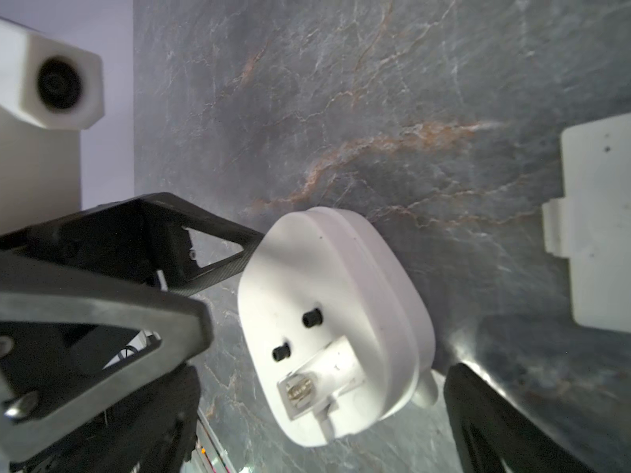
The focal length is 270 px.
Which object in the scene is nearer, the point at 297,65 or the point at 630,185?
the point at 630,185

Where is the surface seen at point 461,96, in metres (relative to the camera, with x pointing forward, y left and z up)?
(0.102, -0.057, 0.051)

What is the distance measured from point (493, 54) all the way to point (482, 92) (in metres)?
0.012

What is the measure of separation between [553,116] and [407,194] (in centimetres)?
5.3

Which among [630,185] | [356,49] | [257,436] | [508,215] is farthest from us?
[257,436]

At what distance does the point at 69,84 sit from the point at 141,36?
438 mm

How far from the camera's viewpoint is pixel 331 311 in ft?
0.349

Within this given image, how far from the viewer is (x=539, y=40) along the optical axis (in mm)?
84

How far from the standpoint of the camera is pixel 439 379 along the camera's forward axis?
0.115 metres

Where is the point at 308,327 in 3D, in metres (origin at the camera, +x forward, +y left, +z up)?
(0.113, 0.003, -0.035)

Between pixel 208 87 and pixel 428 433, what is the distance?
11.87 inches

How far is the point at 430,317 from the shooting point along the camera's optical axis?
116 millimetres

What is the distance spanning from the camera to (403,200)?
0.399 feet

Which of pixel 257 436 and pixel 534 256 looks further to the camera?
pixel 257 436

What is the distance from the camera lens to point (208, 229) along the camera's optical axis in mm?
143

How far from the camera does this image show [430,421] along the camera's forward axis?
11.9 cm

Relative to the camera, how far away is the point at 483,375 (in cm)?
10.3
